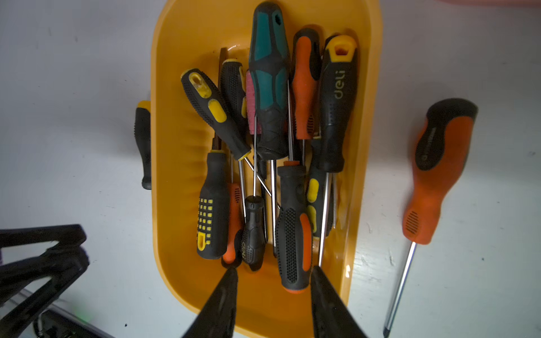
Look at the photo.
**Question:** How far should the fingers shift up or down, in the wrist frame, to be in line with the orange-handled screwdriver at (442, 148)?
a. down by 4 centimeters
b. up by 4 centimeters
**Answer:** b

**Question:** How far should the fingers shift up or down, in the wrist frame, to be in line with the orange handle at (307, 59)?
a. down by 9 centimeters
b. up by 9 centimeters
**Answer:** b

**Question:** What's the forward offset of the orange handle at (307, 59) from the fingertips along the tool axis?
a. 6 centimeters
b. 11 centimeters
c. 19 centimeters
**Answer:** b

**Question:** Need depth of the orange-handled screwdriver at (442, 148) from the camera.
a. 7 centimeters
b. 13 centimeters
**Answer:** b

